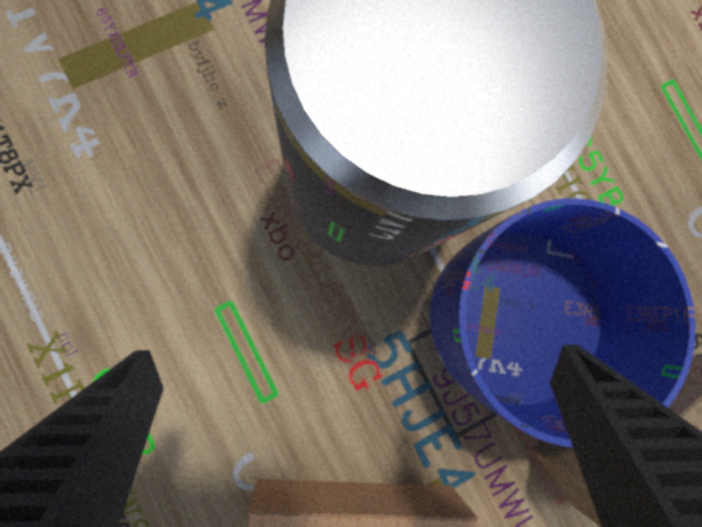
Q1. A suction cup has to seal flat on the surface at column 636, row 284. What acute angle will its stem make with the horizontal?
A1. 3°

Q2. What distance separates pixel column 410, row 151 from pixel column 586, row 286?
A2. 5.8in

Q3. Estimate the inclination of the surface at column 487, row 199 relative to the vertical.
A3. 46°

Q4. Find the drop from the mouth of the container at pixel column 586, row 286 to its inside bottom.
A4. 1.8in

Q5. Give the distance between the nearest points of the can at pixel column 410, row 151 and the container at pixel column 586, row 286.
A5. 0.3in

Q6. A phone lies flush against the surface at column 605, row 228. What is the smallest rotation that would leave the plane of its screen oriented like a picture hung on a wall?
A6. 2°

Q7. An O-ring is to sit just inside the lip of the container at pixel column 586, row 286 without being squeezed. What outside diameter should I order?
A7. 3.0in

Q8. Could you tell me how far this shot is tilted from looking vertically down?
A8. 8°

